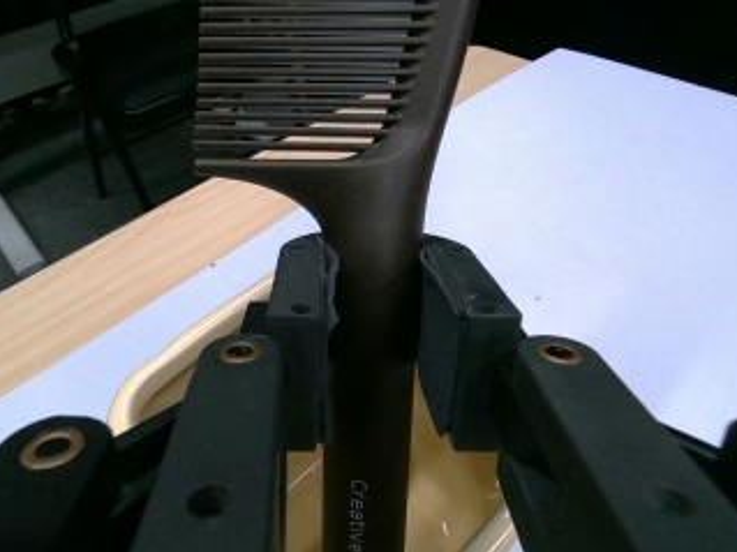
Depth check: which is nearer the camera, the surface at (153,439) or the surface at (435,257)?
A) the surface at (153,439)
B) the surface at (435,257)
=> A
Which sits closer to the camera, the surface at (435,373) or the surface at (544,174), in this frame?
A) the surface at (544,174)
B) the surface at (435,373)
=> B
Can you estimate how far the surface at (544,174) is from the comb at pixel (373,243)?
A) 0.138 meters
B) 0.277 meters
=> B
Work out which of the surface at (654,215) and the surface at (301,105) is closer to the camera.
A) the surface at (301,105)
B) the surface at (654,215)
=> A
Where along the depth axis is the comb at pixel (373,243), counting from the camera?
A) 0.097 meters
B) 0.203 meters
=> A
How far away from the viewer does the surface at (326,262) sit?
A) 0.030 meters
B) 0.097 meters
C) 0.054 meters
=> B
need distance the surface at (654,215) to the surface at (153,439)
A) 0.157 meters
B) 0.324 meters
C) 0.671 meters
=> B
